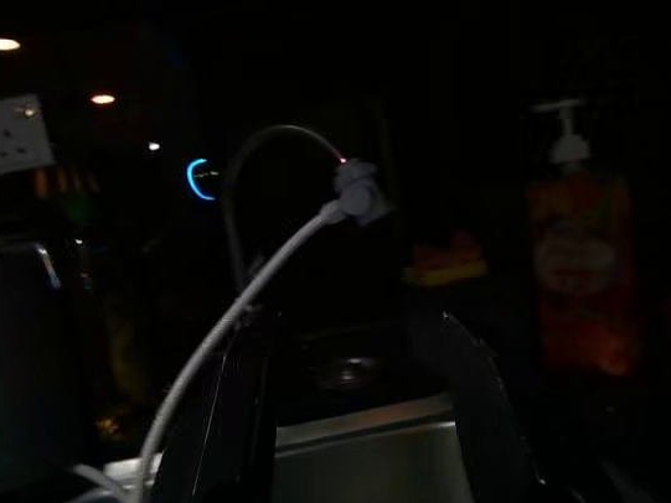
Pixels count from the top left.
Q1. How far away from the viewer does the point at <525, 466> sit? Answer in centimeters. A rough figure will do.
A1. 7

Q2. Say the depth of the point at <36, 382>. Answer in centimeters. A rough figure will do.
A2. 45

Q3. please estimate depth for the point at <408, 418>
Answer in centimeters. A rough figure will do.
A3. 51

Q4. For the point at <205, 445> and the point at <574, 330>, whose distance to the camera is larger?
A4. point at <574, 330>

